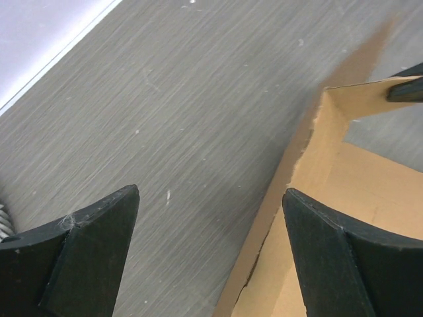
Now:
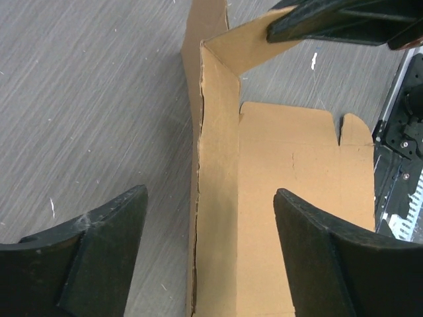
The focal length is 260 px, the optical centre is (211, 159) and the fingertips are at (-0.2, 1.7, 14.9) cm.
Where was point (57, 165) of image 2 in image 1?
[179, 165]
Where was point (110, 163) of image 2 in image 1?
[218, 173]
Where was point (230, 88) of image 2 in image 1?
[337, 129]
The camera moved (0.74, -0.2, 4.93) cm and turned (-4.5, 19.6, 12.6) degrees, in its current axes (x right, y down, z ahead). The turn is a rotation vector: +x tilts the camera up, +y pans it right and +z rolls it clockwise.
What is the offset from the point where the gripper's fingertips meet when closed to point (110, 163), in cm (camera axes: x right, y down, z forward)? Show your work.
In image 1: (218, 173)
Lens distortion: small
Corrected for the turn = (218, 173) rotated by (4.5, -19.6, -12.6) degrees = (128, 161)
Shift in x = 128 - 110 = 18 px
Pixels from centre = 128 - 211 = -83 px
Depth = (focal length * move right - pixels from centre * move ahead) / shift = (260 * 0.74 - (-83) * 4.93) / 18 = (192.4 - (-409.19)) / 18 = 601.59 / 18 = 33.4 cm
Right of the camera = (x - centre x) * depth / focal length = (110 - 211) * 33.4 / 260 = -13.0 cm
Down from the camera = (y - centre y) * depth / focal length = (163 - 159) * 33.4 / 260 = 0.5 cm
From the fingertips = (right, down, depth) - fingertips = (-13.0, 0.5, 33.4) - (-0.2, 1.7, 14.9) = (-12.8, -1.2, 18.5) cm
Between the fingers? no
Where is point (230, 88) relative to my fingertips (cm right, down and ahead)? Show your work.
In image 1: (337, 129)
Lens distortion: small
Corrected for the turn = (337, 129) rotated by (4.5, -19.6, -12.6) degrees = (230, 96)
Shift in y = 96 - 88 = 8 px, too small to triangulate
Depth: about 17.5 cm
Right of the camera = (x - centre x) * depth / focal length = (230 - 211) * 17.5 / 260 = 1.3 cm
Down from the camera = (y - centre y) * depth / focal length = (88 - 159) * 17.5 / 260 = -4.8 cm
From the fingertips = (right, down, depth) - fingertips = (1.3, -4.8, 17.5) - (-0.2, 1.7, 14.9) = (1.5, -6.5, 2.6) cm
Between the fingers? no
